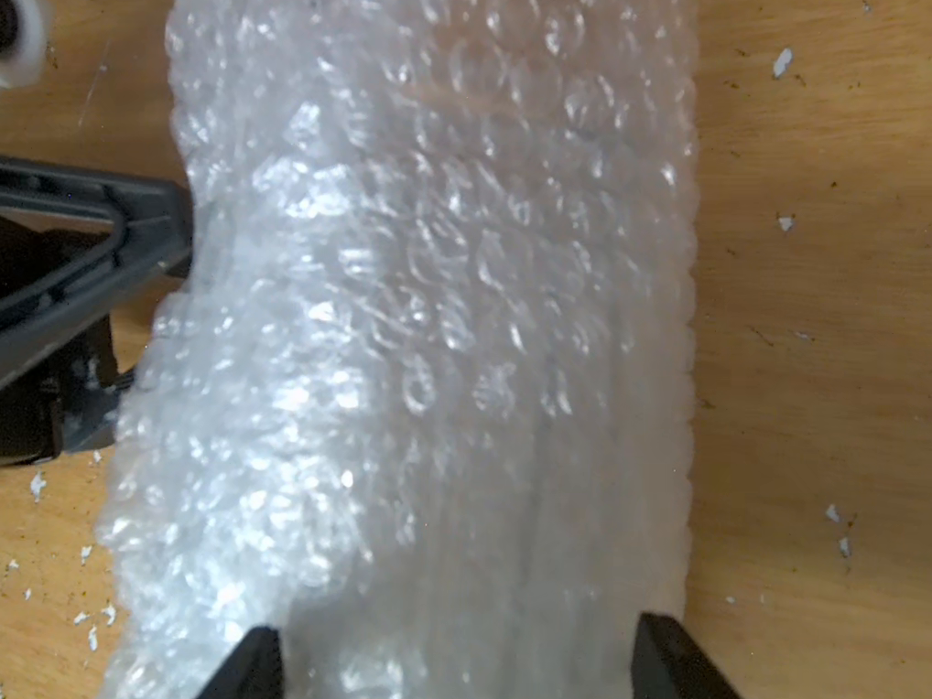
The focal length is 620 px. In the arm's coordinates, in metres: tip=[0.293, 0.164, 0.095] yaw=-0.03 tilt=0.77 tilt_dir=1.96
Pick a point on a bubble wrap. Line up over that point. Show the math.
Bubble wrap: pixel (397, 476)
Going straight down, the gripper lands at: (563, 566)
Error right in the picture ≈ -0.008 m
Error up in the picture ≈ 0.025 m
Picture right, in the arm's axes = (cos(yaw), sin(yaw)) = (cos(-0.03), sin(-0.03)) = (1.000, -0.030)
Picture up, in the arm's axes = (-sin(yaw), cos(yaw)) = (0.030, 1.000)
Move = error right · picture right + error up · picture up = -0.008 · (1.000, -0.030) + 0.025 · (0.030, 1.000) = (-0.007, 0.025) m
Target = tip + move = (0.293, 0.164) + (-0.007, 0.025) = (0.286, 0.189) m
Distance to move = √((-0.007)² + 0.025²) = 0.026 m
Lined up to begin with (within 0.02 m)? 0.026 ≥ 0.02, so no
